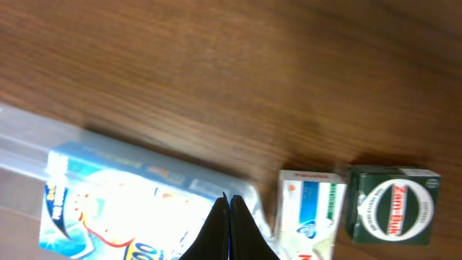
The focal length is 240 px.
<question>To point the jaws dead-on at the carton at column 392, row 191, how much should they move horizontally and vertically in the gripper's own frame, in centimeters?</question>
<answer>right 13.4 cm, down 5.5 cm</answer>
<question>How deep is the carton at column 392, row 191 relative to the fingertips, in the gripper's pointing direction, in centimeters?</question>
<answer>8.2 cm</answer>
